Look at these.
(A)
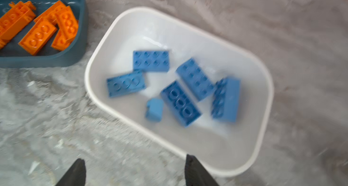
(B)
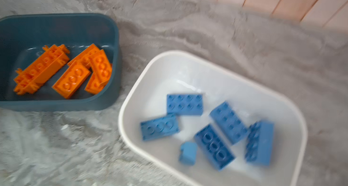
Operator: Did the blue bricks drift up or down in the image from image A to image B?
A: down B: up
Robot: A
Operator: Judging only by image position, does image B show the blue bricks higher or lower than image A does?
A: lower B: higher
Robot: A
